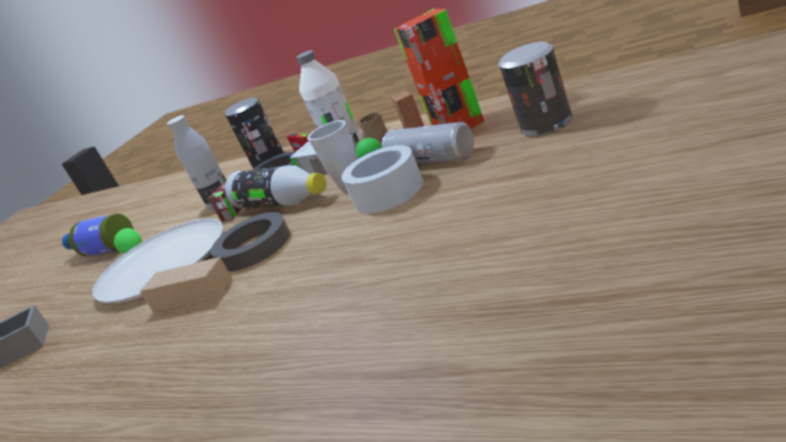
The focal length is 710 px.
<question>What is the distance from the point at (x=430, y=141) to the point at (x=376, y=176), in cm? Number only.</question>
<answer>10.5</answer>
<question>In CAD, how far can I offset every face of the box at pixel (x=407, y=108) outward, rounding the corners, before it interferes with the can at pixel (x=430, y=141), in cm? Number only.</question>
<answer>6.0</answer>
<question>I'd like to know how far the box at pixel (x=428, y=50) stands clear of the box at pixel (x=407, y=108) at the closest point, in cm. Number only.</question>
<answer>3.9</answer>
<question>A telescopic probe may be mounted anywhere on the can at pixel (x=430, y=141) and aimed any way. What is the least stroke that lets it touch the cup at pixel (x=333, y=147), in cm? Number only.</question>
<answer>4.1</answer>
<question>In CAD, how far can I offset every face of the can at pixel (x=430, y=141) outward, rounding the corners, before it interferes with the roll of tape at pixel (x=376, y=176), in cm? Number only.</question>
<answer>1.1</answer>
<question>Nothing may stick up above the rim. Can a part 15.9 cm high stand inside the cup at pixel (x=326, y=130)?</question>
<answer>no</answer>
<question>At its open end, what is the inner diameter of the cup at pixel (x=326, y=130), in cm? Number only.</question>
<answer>5.5</answer>
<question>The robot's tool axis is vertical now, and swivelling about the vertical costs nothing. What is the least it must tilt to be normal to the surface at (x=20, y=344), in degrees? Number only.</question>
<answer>90</answer>
